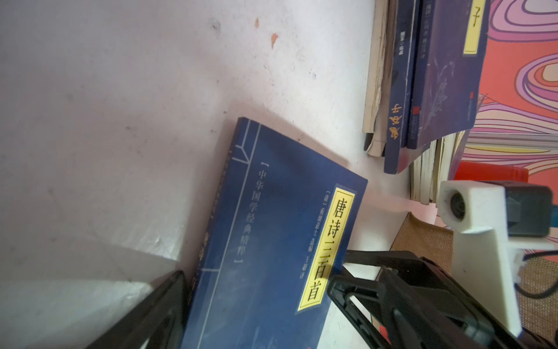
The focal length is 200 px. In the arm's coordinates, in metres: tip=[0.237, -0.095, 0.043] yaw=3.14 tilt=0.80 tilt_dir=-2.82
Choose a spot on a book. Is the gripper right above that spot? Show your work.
Book: pixel (272, 241)
Going straight down, the gripper lands at: (249, 256)
Error right in the image ≈ 0.016 m
Error up in the image ≈ 0.003 m
Image right, in the arm's axes = (cos(yaw), sin(yaw)) = (cos(3.14), sin(3.14)) = (-1.000, 0.002)
Image up, in the arm's axes = (-sin(yaw), cos(yaw)) = (-0.002, -1.000)
Move = error right × image right + error up × image up = 0.016 × (-1.000, 0.002) + 0.003 × (-0.002, -1.000) = (-0.016, -0.003) m
New position = tip + move = (0.237, -0.095) + (-0.016, -0.003) = (0.221, -0.098) m
Length of the move = √((-0.016)² + (-0.003)²) = 0.016 m
Lined up (within 0.02 m)? 0.016 < 0.02, so yes
